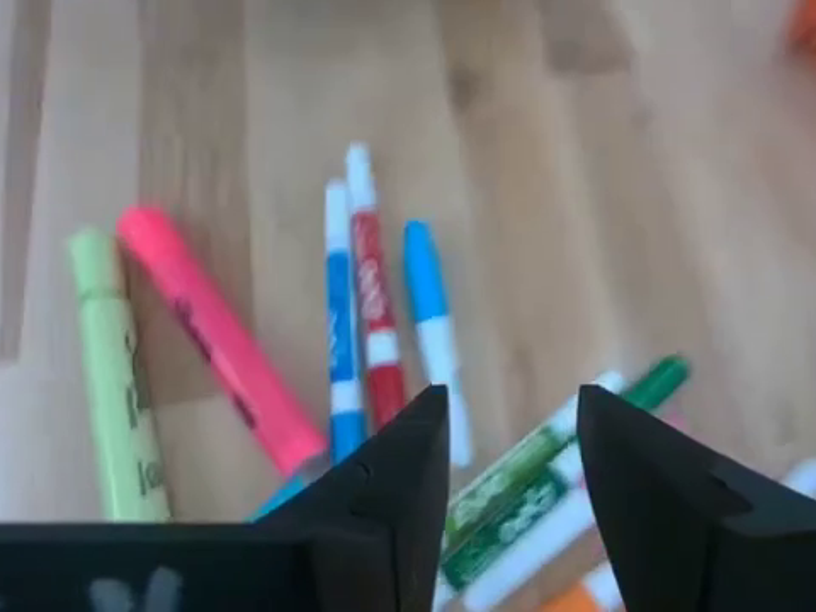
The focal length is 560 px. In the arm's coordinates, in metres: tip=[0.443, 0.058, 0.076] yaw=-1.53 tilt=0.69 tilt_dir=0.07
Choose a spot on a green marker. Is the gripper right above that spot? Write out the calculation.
Green marker: at (544, 454)
Where the gripper would land: (499, 445)
Offset right in the image ≈ 0.015 m
Offset up in the image ≈ -0.004 m
Image right, in the arm's axes = (cos(yaw), sin(yaw)) = (cos(-1.53), sin(-1.53)) = (0.041, -0.999)
Image up, in the arm's axes = (-sin(yaw), cos(yaw)) = (0.999, 0.041)
Move = offset right × image right + offset up × image up = 0.015 × (0.041, -0.999) + (-0.004) × (0.999, 0.041) = (-0.003, -0.015) m
Target = tip + move = (0.443, 0.058) + (-0.003, -0.015) = (0.440, 0.043) m
Distance to move = √((-0.003)² + (-0.015)²) = 0.015 m
Lined up (within 0.02 m)? 0.015 < 0.02, so yes
